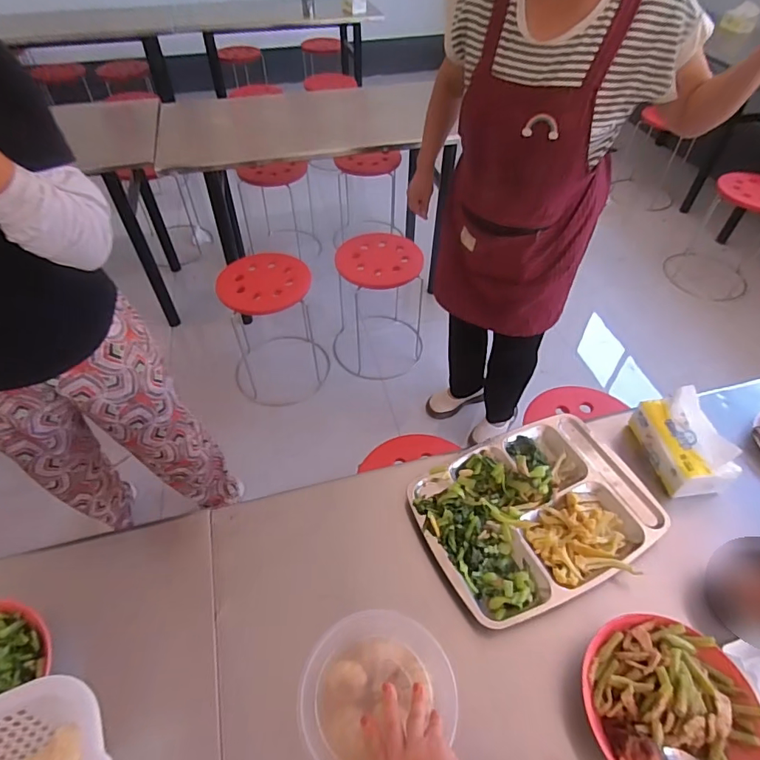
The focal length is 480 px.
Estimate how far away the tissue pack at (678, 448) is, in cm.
76.1
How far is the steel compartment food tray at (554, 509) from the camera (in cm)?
71.7
